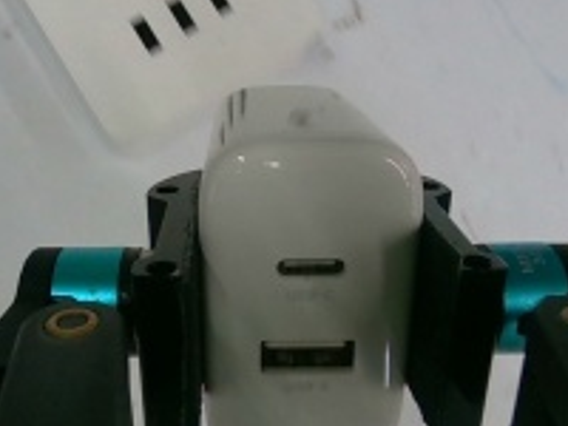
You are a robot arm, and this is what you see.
Q1. please estimate depth for the surface at column 109, row 381
Answer in cm.
A1. 6.3

Q2. What's the z-distance of the white charger seen at column 310, row 296 from the camera? Answer in cm.
A2. 9.4

Q3. Give me the range from the camera to the surface at column 495, row 313. Answer in cm.
A3. 8.6

Q4. How far away does the surface at column 498, row 26 sit from the point where this was shot? Answer in cm.
A4. 26.6

